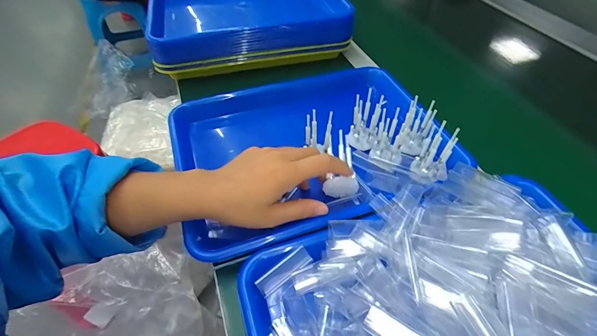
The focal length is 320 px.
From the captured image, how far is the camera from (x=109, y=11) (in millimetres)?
1045

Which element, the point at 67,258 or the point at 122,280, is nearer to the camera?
the point at 67,258

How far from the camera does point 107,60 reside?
3.671 feet

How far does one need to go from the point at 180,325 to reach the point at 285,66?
2.090 ft

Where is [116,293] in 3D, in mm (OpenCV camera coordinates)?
(-395, 273, 688)

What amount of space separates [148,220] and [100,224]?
0.04m

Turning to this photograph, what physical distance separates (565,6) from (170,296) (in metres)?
2.40

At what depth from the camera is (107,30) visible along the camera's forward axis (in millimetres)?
1169

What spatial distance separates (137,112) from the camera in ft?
3.65

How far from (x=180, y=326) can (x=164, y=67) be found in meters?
0.60

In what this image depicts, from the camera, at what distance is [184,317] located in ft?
2.46

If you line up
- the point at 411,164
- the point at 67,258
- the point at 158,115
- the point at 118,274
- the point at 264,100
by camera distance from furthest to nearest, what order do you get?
the point at 158,115 → the point at 118,274 → the point at 264,100 → the point at 411,164 → the point at 67,258

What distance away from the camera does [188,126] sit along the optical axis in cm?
43.2

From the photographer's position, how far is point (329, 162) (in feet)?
0.99

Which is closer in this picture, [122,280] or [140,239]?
[140,239]

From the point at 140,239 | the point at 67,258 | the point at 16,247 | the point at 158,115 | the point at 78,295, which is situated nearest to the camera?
the point at 16,247

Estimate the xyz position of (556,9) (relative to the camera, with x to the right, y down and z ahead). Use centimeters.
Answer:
(147.1, -90.1, 180.6)

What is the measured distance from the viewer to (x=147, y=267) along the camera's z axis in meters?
0.73

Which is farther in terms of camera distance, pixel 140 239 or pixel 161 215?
pixel 140 239

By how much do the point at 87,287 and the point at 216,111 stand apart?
51.9 cm

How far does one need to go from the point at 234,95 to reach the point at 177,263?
55.5 cm

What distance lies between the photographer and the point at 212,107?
17.06 inches

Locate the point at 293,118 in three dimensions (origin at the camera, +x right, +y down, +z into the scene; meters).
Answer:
(-0.007, -0.076, 0.487)
